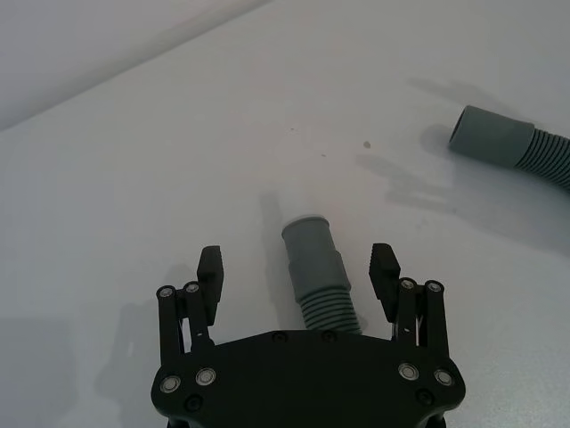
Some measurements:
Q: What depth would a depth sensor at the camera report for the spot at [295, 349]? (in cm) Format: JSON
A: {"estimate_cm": 10.2}
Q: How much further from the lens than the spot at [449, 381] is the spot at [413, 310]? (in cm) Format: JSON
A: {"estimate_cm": 3.7}
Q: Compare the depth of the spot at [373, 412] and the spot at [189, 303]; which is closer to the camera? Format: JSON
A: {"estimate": "spot at [373, 412]"}
